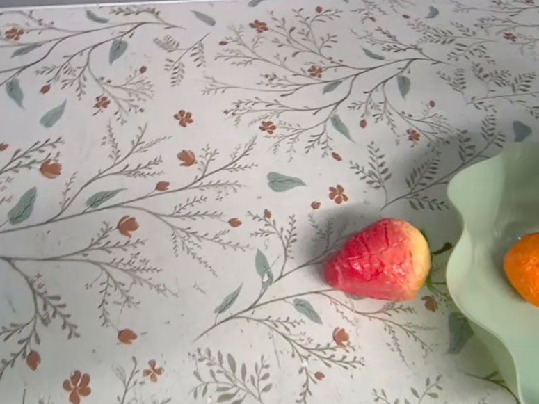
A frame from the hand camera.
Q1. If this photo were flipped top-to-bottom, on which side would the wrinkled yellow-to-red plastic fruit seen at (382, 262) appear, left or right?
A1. right

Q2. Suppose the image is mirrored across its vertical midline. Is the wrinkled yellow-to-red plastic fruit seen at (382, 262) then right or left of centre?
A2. left

